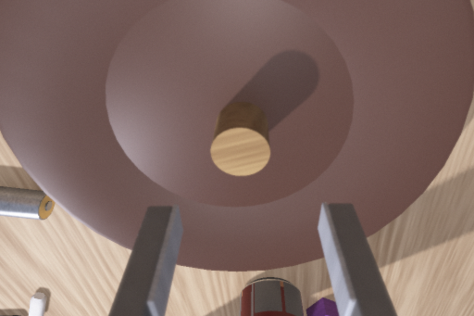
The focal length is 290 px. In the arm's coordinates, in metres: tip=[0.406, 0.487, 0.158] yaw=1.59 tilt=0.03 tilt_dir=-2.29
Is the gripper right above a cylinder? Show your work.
Cylinder: at (241, 139)
Where the gripper would land: (251, 97)
Error right in the picture ≈ -0.005 m
Error up in the picture ≈ -0.009 m
Picture right, in the arm's axes = (cos(yaw), sin(yaw)) = (cos(1.59), sin(1.59)) = (-0.019, 1.000)
Picture up, in the arm's axes = (-sin(yaw), cos(yaw)) = (-1.000, -0.019)
Move = error right × picture right + error up × picture up = -0.005 × (-0.019, 1.000) + (-0.009) × (-1.000, -0.019) = (0.009, -0.005) m
Goal = tip + move = (0.406, 0.487) + (0.009, -0.005) = (0.415, 0.482) m
Distance to move = √(0.009² + (-0.005)²) = 0.010 m
Lined up (within 0.02 m)? 0.010 < 0.02, so yes
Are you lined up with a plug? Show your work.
Plug: at (37, 307)
Where the gripper would land: (251, 97)
Error right in the picture ≈ -0.196 m
Error up in the picture ≈ -0.205 m
Picture right, in the arm's axes = (cos(yaw), sin(yaw)) = (cos(1.59), sin(1.59)) = (-0.019, 1.000)
Picture up, in the arm's axes = (-sin(yaw), cos(yaw)) = (-1.000, -0.019)
Move = error right × picture right + error up × picture up = -0.196 × (-0.019, 1.000) + (-0.205) × (-1.000, -0.019) = (0.209, -0.192) m
Goal = tip + move = (0.406, 0.487) + (0.209, -0.192) = (0.615, 0.295) m
Distance to move = √(0.209² + (-0.192)²) = 0.284 m
Lined up (within 0.02 m)? 0.284 ≥ 0.02, so no
